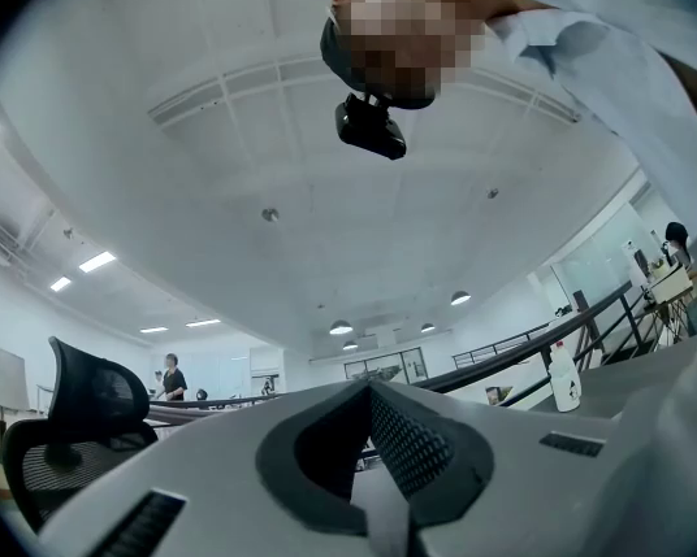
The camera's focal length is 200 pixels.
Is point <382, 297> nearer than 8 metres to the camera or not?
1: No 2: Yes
2
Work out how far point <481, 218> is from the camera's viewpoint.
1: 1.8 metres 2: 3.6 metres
2
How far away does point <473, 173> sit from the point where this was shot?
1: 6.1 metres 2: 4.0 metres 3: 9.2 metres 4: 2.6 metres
4
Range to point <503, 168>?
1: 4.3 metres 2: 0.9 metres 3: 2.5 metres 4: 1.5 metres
3
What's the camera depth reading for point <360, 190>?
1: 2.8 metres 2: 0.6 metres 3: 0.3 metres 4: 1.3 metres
1
